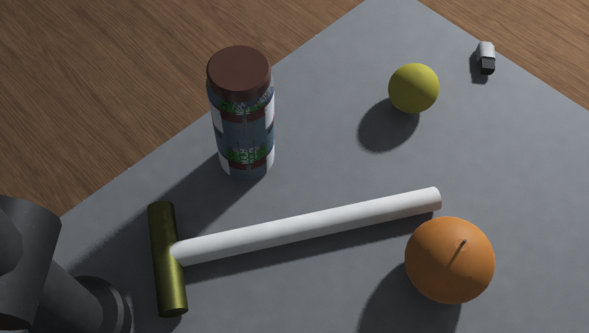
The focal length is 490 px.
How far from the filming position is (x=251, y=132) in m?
0.46

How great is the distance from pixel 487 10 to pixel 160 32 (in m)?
1.26

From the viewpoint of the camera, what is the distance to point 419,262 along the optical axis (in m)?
0.44

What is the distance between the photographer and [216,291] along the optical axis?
18.68 inches

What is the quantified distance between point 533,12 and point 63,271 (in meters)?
2.05

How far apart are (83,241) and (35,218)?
209 mm

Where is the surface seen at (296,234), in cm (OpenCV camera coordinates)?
(0.2, 6.7, 48.5)

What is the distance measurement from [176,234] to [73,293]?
0.13 m

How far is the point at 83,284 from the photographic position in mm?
439

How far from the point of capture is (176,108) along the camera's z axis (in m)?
1.65

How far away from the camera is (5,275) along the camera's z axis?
10.87 inches

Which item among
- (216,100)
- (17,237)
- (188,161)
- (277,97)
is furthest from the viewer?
(277,97)

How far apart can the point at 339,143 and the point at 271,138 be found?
0.10 meters

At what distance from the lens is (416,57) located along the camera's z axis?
0.64 m

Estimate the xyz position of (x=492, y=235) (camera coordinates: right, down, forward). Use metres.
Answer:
(0.206, 0.072, 0.514)

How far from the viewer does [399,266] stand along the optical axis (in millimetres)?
493

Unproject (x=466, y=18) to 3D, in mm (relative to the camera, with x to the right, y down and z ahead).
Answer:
(667, -576, 1914)

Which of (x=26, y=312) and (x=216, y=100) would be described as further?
(x=216, y=100)

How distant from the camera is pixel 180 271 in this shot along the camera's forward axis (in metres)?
0.46

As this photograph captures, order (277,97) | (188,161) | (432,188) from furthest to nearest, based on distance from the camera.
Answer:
(277,97) > (188,161) > (432,188)

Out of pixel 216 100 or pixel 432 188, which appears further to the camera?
pixel 432 188

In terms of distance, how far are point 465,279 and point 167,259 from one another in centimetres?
26.9

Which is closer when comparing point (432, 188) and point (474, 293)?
point (474, 293)
